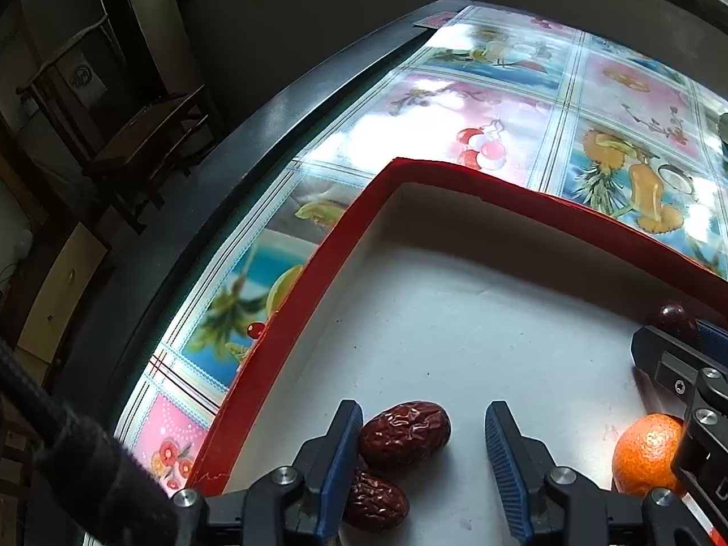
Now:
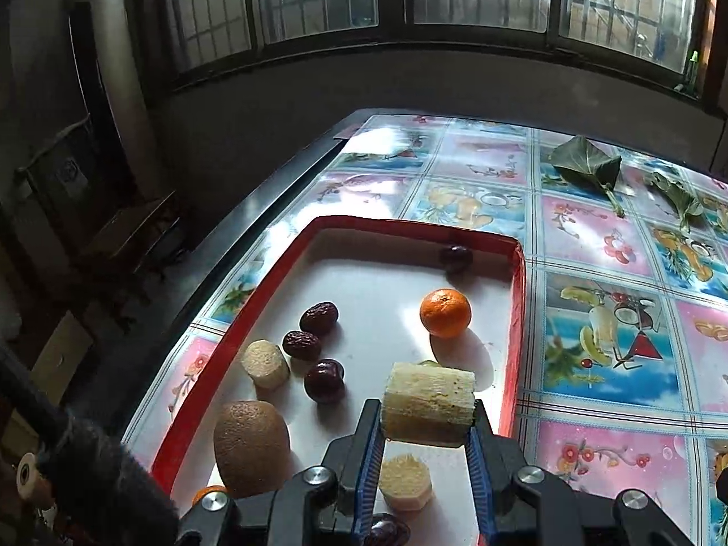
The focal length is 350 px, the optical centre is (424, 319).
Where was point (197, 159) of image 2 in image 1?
[235, 52]
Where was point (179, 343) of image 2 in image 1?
[135, 397]
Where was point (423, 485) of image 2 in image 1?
out of view
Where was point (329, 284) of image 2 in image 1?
[419, 323]
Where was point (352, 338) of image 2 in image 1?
[470, 483]
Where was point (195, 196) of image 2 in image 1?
[231, 91]
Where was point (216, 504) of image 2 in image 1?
on the gripper
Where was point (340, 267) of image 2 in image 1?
[441, 279]
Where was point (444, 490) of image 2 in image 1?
out of view
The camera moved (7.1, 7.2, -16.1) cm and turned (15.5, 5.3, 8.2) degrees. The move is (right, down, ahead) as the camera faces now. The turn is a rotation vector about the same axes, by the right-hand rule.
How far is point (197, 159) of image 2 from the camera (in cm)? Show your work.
Match in image 1: (235, 52)
Lens distortion: too large to triangulate
Estimated depth ≈ 136.8 cm
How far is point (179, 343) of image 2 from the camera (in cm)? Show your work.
Match in image 1: (135, 397)
Lens distortion: too large to triangulate
Estimated depth ≈ 25.9 cm
